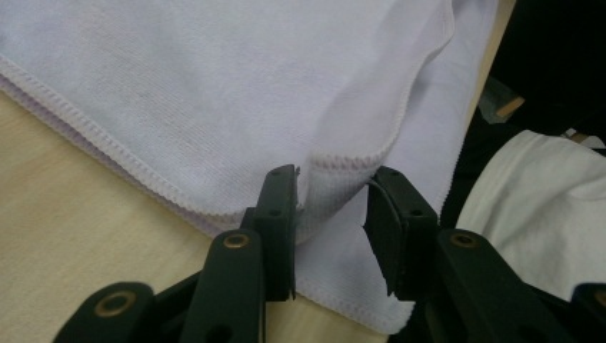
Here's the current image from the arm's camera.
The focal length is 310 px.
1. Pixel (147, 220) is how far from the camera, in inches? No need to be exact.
about 4 in
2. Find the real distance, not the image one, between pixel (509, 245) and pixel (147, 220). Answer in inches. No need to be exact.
about 9 in
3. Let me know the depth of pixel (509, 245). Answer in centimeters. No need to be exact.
about 22 cm
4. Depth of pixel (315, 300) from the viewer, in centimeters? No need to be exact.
about 10 cm
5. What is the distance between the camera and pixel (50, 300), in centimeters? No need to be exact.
about 10 cm
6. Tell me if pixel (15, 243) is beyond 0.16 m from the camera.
no
